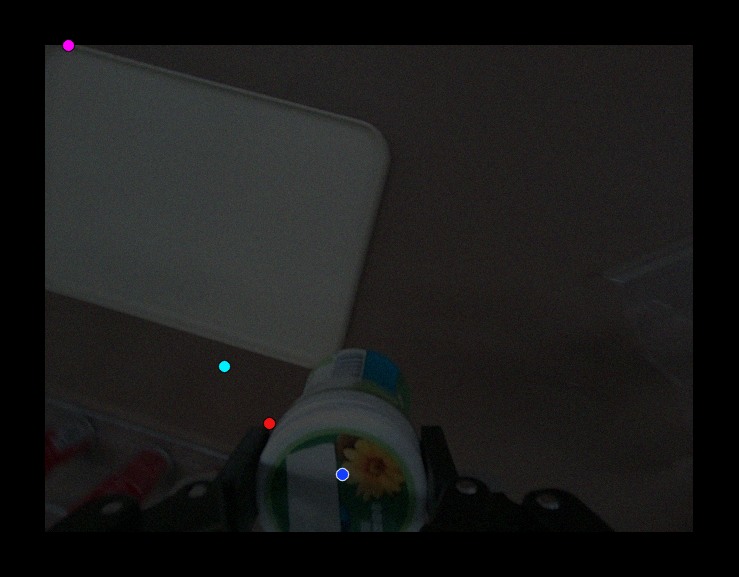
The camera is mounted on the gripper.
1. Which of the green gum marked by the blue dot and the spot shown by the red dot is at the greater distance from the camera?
the spot shown by the red dot
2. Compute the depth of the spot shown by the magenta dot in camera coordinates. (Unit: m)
roughly 0.450 m
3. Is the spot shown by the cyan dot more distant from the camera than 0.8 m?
no
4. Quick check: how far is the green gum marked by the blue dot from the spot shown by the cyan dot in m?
roughly 0.423 m
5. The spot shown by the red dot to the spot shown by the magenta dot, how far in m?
roughly 0.459 m
